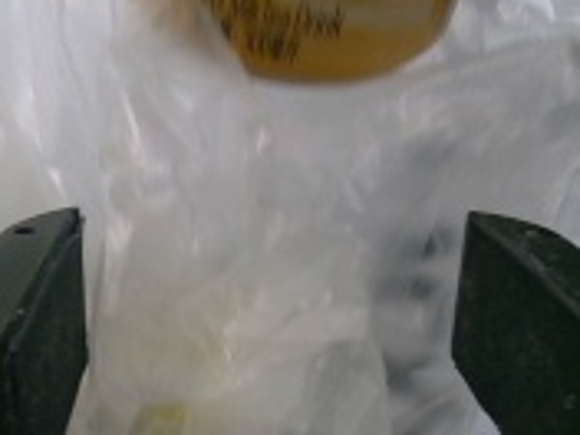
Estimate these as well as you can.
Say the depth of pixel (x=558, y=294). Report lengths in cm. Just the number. 8.4
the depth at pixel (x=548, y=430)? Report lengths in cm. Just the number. 8.4
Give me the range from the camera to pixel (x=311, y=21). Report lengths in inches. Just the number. 4.3
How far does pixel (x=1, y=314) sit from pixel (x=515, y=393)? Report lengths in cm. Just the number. 6.2
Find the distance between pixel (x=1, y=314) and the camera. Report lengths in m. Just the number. 0.072
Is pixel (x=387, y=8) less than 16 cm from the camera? Yes.
